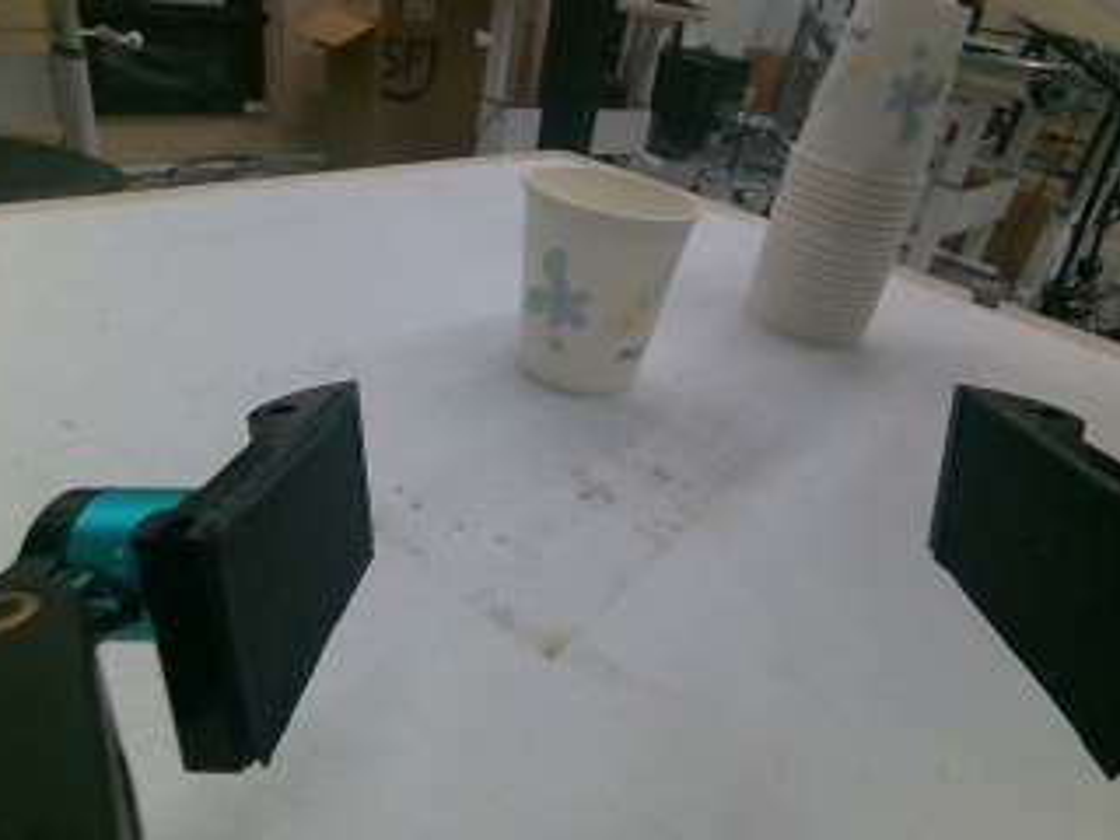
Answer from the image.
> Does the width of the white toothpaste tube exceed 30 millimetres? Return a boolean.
I'd need a view that shows the white toothpaste tube, and this one doesn't.
